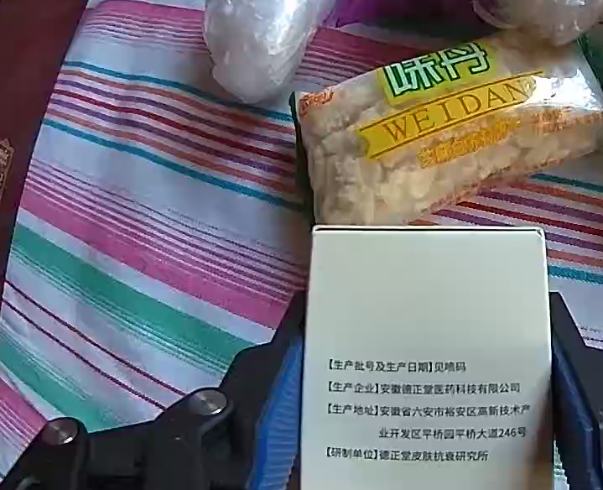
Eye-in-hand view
how far away is the spot at 413,412 from the camera in this shot
The camera's distance to the spot at 413,412 comes out to 3.8 inches.
how far away is the spot at 267,319 from the camera in this shot
The camera's distance to the spot at 267,319 comes out to 6.6 inches.
how far away is the spot at 290,329 from the camera in this shot
The camera's distance to the spot at 290,329 comes out to 4.4 inches.
how far away is the spot at 297,73 from the camera in this shot
The camera's distance to the spot at 297,73 comes out to 7.5 inches.
how far away is the spot at 350,260 from the camera in this shot
The camera's distance to the spot at 350,260 comes out to 4.5 inches.
how far away is the spot at 231,482 from the camera in this shot
The camera's distance to the spot at 231,482 comes out to 2.9 inches.
Kindly provide the distance between the spot at 297,73 and the spot at 413,412.
The straight-line distance between the spot at 297,73 and the spot at 413,412 is 5.4 inches.
